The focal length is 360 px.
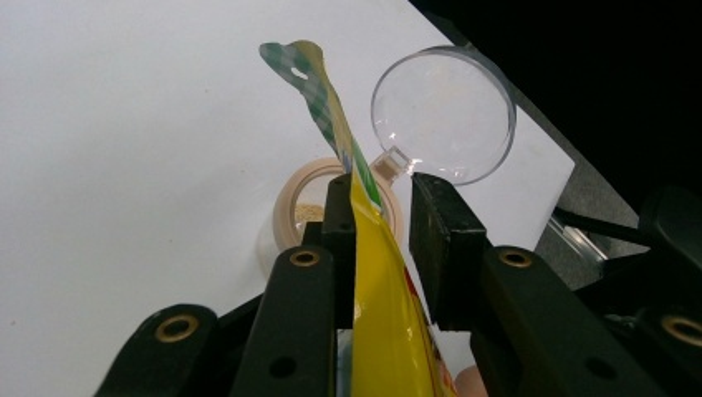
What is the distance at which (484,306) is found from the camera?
0.256 ft

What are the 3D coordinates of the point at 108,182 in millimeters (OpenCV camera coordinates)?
(-176, -12, 259)

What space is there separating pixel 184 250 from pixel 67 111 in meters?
0.136

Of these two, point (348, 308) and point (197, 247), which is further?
point (197, 247)

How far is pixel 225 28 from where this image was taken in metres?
0.339

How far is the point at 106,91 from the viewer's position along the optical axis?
0.280m

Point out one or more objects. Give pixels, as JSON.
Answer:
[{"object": "yellow printed foil bag", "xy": [384, 330]}]

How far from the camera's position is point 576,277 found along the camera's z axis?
1.313 metres

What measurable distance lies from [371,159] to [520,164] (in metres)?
0.192

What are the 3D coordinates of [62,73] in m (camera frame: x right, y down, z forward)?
(-0.221, -0.096, 0.273)

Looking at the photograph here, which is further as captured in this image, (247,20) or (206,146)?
(247,20)

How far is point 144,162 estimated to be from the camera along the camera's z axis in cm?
27.2

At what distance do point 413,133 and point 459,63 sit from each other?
0.161 ft

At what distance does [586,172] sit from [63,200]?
174.5 centimetres

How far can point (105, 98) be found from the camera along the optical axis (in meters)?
0.278

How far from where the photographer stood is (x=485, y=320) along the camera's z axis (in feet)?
0.253

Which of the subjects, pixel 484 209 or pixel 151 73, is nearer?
pixel 151 73

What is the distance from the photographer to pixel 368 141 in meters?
0.355
